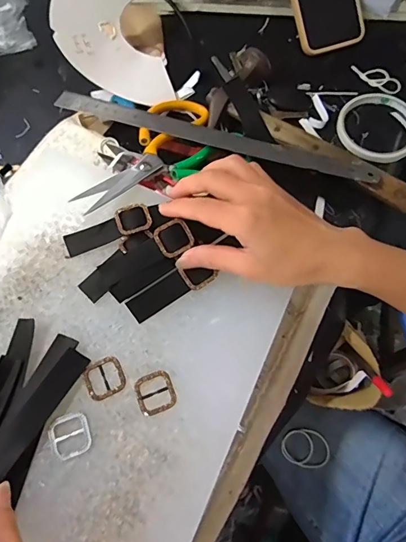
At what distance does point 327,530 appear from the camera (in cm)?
44.1

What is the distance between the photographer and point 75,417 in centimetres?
30.6

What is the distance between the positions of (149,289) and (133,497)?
0.484 ft

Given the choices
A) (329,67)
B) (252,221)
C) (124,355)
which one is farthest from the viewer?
(329,67)

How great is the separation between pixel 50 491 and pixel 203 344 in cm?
14.6

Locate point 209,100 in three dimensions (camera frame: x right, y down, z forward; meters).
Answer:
(0.007, -0.181, 0.434)

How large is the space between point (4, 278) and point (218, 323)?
0.179 metres

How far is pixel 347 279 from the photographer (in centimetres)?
29.4

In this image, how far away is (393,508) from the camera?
0.415 m

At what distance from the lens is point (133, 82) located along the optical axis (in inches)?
17.11

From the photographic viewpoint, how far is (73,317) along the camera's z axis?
0.334 metres

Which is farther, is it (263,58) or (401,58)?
(401,58)

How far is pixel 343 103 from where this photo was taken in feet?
1.514

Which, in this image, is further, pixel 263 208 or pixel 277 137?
pixel 277 137

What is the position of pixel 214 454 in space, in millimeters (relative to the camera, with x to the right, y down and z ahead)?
(9, 133, 304)

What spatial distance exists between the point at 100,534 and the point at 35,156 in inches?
12.90

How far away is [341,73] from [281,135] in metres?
0.135

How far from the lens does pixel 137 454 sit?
301 millimetres

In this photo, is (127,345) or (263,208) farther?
(127,345)

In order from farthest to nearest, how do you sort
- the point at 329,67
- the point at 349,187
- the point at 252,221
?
the point at 329,67
the point at 349,187
the point at 252,221

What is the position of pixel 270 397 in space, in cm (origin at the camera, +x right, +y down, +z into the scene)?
(5.5, 10.3, 33.8)

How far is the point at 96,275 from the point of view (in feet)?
1.104

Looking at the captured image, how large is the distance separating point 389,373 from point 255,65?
818mm
